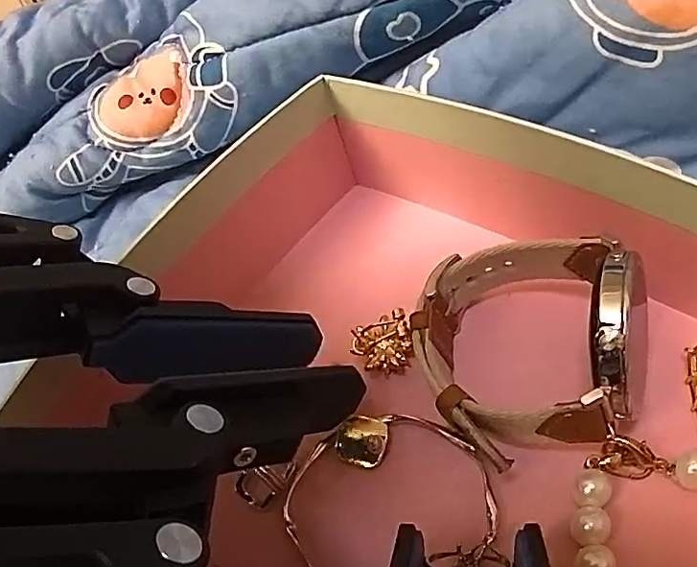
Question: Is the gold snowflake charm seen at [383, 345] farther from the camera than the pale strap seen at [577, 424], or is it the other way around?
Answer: The gold snowflake charm.

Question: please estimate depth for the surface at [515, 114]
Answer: 186 mm.

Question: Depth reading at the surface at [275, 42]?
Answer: 203 mm.

